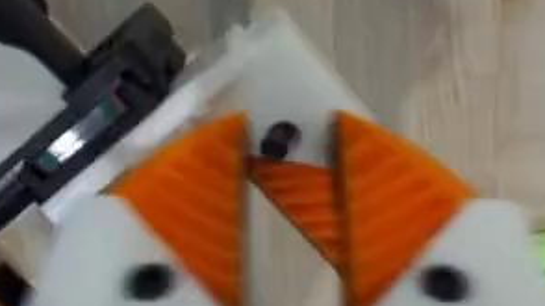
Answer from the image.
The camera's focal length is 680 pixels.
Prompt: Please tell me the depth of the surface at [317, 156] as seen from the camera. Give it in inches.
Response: 8.4 inches

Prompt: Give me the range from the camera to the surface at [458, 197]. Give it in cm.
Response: 14.8 centimeters

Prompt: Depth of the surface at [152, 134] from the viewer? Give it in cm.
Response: 18.7 centimeters

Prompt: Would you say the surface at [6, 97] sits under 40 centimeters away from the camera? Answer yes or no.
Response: Yes

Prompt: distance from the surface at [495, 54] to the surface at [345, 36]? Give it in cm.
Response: 8.5 centimeters

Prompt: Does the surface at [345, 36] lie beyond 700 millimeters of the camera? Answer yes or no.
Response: No

